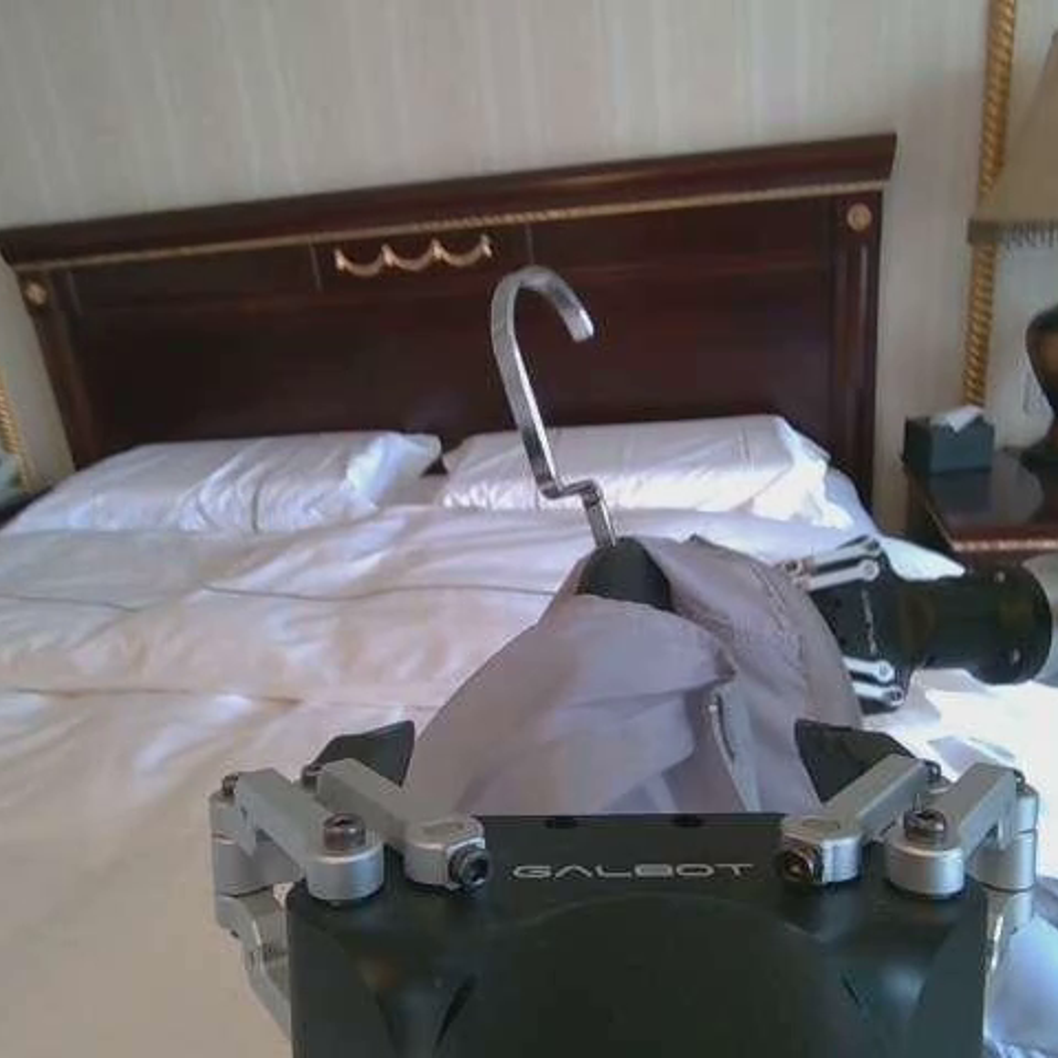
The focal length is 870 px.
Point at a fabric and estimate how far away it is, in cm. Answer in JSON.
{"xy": [314, 479], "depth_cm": 171.3}
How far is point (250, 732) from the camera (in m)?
0.948
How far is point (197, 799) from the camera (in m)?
0.837
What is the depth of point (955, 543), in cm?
137.5
